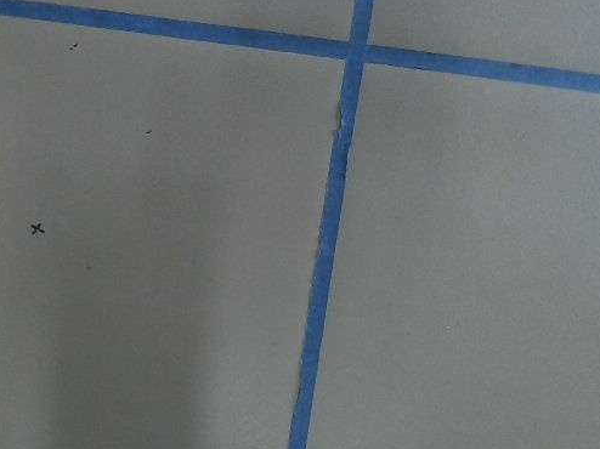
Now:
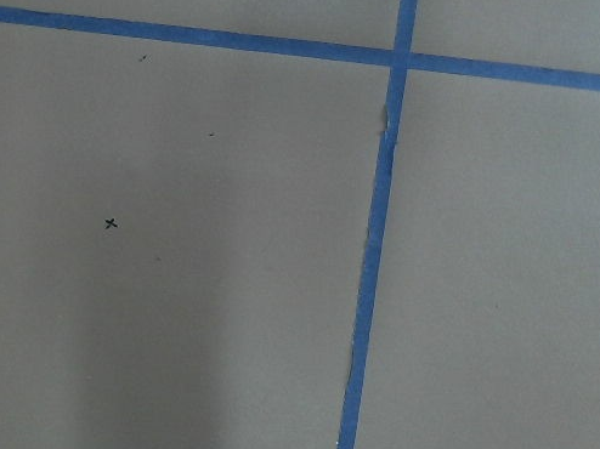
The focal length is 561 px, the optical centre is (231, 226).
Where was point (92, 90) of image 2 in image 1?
[17, 80]
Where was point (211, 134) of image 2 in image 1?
[149, 131]
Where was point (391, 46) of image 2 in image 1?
[347, 37]
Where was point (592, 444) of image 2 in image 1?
out of view
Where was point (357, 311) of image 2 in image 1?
[307, 327]
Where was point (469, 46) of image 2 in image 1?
[431, 39]
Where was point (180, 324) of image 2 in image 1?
[112, 340]
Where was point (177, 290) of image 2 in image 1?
[110, 303]
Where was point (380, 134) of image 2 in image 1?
[333, 133]
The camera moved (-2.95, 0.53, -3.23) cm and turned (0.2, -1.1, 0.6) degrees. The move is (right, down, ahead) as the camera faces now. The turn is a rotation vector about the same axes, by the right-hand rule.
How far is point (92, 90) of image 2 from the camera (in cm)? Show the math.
Match in image 1: (17, 80)
Lens distortion: small
With the camera's turn undone = (17, 80) rotated by (-0.2, 1.1, -0.6) degrees = (28, 85)
Shift in x = 28 - 92 = -64 px
Pixels from centre = 28 - 231 = -203 px
Depth = (focal length * move right - pixels from centre * move ahead) / shift = (561 * (-2.95) - (-203) * (-3.23)) / (-64) = (-1654.95 - 655.69) / (-64) = -2310.64 / (-64) = 36.1 cm
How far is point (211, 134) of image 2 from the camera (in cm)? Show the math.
Match in image 1: (149, 131)
Lens distortion: small
With the camera's turn undone = (149, 131) rotated by (-0.2, 1.1, -0.6) degrees = (159, 134)
Shift in x = 159 - 211 = -52 px
Pixels from centre = 159 - 231 = -72 px
Depth = (focal length * move right - pixels from centre * move ahead) / shift = (561 * (-2.95) - (-72) * (-3.23)) / (-52) = (-1654.95 - 232.56) / (-52) = -1887.51 / (-52) = 36.3 cm
